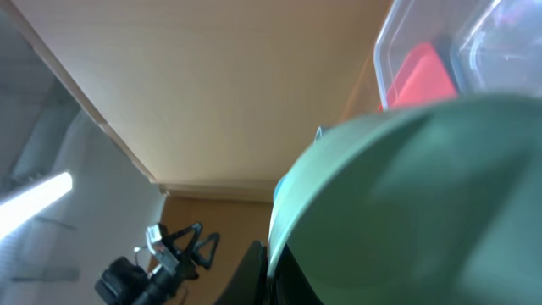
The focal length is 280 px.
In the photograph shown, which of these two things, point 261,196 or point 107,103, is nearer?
point 107,103

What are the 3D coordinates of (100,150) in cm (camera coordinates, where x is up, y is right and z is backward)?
(1.1, -166.7, -270.6)

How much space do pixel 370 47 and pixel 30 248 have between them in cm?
299.8

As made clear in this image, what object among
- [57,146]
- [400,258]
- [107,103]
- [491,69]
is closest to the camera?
[400,258]

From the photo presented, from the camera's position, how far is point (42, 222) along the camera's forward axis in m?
2.40

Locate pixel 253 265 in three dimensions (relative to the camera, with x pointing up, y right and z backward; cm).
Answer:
(-3.0, -0.4, -7.2)

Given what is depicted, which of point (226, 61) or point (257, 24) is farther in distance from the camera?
point (226, 61)

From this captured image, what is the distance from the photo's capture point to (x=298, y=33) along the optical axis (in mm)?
596

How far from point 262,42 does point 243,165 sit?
619 millimetres

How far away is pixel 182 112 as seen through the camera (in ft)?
2.77

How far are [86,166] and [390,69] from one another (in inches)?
119.10

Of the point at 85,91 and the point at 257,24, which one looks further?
the point at 85,91

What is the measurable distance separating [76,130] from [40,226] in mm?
912

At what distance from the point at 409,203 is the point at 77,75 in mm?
832

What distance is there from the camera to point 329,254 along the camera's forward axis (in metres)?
0.13

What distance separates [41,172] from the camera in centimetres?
240.5

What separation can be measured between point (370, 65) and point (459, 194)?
56.1cm

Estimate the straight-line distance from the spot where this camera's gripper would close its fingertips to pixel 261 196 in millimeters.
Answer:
1284

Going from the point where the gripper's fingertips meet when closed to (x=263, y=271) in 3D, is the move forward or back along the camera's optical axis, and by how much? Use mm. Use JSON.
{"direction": "back", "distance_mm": 17}

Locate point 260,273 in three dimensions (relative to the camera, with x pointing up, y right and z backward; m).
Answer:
(-0.031, -0.002, -0.069)

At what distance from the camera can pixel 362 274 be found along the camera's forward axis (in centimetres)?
13.3

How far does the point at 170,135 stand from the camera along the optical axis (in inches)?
37.78

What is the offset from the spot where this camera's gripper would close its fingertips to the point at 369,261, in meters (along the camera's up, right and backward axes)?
(-0.018, 0.049, -0.037)

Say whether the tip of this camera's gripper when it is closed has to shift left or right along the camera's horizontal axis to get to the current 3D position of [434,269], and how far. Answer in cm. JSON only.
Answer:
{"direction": "right", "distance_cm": 8.1}

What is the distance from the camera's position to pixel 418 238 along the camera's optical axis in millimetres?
131

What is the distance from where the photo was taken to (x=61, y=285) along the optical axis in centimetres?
241.4

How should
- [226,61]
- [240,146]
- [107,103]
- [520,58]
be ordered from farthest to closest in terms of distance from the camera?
[240,146], [107,103], [226,61], [520,58]
